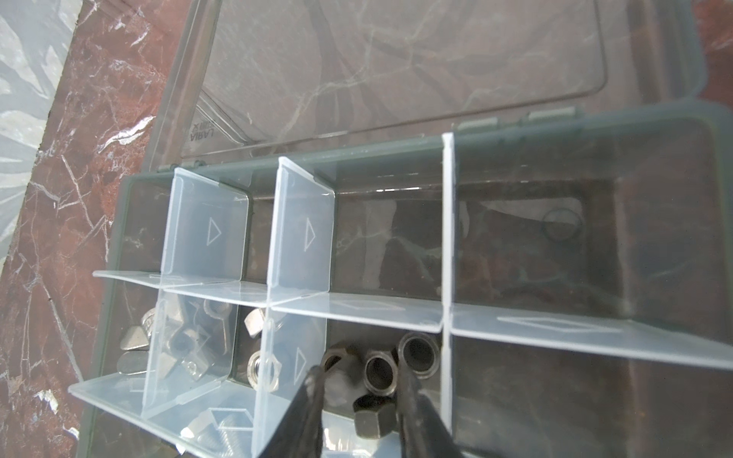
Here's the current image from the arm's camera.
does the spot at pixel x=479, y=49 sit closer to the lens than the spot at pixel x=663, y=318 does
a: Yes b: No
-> b
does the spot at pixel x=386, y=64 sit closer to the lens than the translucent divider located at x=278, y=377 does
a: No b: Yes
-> a
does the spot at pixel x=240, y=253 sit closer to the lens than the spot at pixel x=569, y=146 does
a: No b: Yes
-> a
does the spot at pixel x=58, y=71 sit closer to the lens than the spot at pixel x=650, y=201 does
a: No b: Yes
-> a
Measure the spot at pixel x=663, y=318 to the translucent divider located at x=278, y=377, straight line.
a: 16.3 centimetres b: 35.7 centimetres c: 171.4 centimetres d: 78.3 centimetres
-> a
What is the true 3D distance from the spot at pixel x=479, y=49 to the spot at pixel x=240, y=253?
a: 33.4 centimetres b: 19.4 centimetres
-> b
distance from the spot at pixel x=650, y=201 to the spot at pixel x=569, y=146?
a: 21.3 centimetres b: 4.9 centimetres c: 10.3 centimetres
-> b
